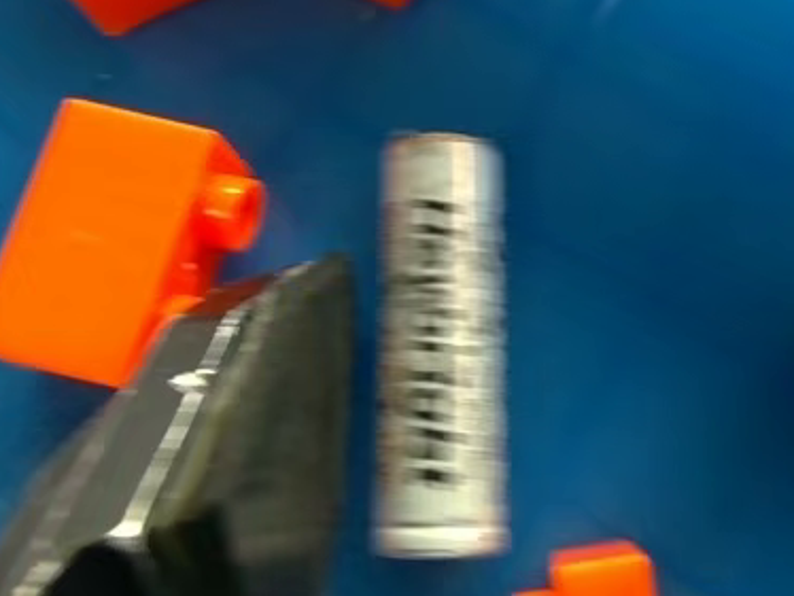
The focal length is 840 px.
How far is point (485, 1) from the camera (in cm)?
11.8
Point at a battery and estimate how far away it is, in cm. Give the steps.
Location: (442, 474)
Edges: (440, 134), (440, 556)
Apparent size = 556 - 134 = 422 px
True size ≈ 4.8 cm
Distance = focal length × true size / apparent size = 840 × 4.8 / 422 = 9.6 cm
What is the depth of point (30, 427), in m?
0.100
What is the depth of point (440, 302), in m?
0.098
